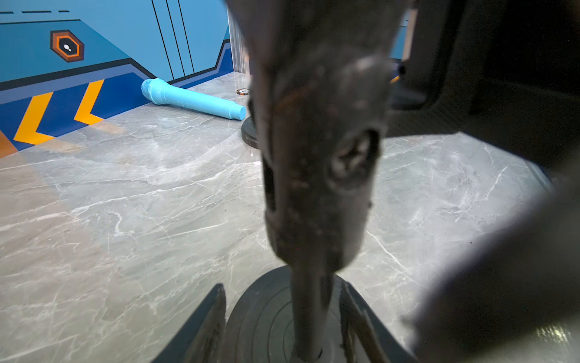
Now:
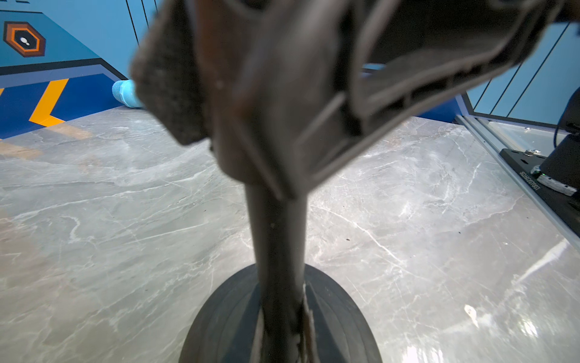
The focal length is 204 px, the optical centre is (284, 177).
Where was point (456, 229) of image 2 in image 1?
[468, 239]
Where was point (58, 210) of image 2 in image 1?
[104, 206]
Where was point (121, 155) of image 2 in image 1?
[152, 154]
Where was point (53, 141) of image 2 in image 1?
[95, 139]
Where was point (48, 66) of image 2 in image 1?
[87, 69]
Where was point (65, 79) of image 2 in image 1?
[101, 80]
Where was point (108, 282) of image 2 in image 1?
[147, 272]
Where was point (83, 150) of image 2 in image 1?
[120, 149]
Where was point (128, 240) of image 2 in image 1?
[161, 235]
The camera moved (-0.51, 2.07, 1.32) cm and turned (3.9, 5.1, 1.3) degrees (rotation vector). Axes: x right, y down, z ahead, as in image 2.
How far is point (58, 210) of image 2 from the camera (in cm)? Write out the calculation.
In image 1: (104, 206)
Lens distortion: small
Without the rotation = (104, 206) rotated by (-3.9, -5.1, -1.3) degrees = (67, 228)
Shift in y = 228 - 210 = 18 px
Pixels from centre = 228 - 177 = 51 px
Depth = (focal length × move down - pixels from centre × move ahead) / shift = (204 × 2.07 - 51 × 1.32) / 18 = (422.28 - 67.32) / 18 = 354.96 / 18 = 19.7 cm
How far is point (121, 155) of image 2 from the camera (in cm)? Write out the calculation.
In image 1: (152, 154)
Lens distortion: small
Without the rotation = (152, 154) rotated by (-3.9, -5.1, -1.3) degrees = (125, 170)
Shift in y = 170 - 155 = 15 px
Pixels from centre = 170 - 177 = -7 px
Depth = (focal length × move down - pixels from centre × move ahead) / shift = (204 × 2.07 - (-7) × 1.32) / 15 = (422.28 - (-9.24)) / 15 = 431.52 / 15 = 28.8 cm
